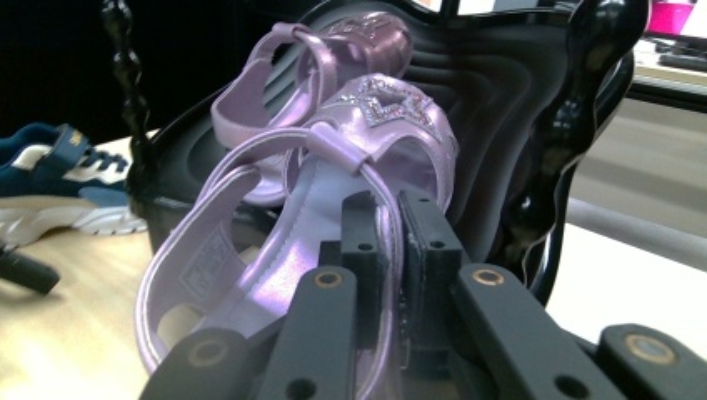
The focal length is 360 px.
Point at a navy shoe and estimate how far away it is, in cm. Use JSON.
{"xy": [62, 179], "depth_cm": 32.0}
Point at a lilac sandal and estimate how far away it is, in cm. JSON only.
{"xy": [362, 47], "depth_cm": 24.5}
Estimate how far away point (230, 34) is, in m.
1.34
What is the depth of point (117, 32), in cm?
22.0
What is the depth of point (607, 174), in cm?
137.7
